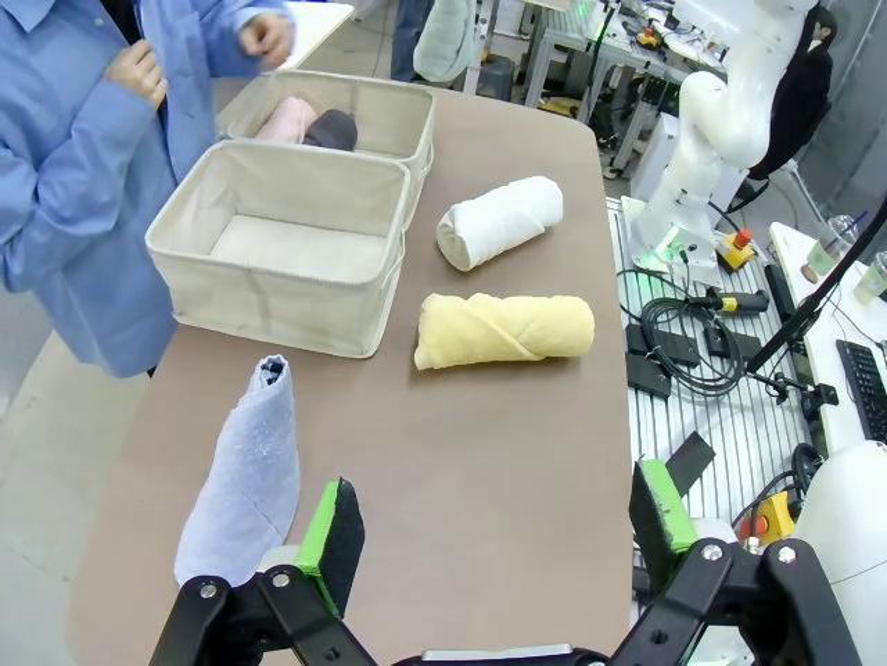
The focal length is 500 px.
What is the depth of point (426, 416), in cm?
57.6
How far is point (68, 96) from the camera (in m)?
0.42
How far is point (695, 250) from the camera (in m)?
1.01
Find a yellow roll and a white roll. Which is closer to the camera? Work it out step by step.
Yellow roll: at (481, 329), depth: about 57.3 cm
White roll: at (488, 225), depth: about 68.1 cm
Comparison: 57.3 < 68.1
Closer: yellow roll
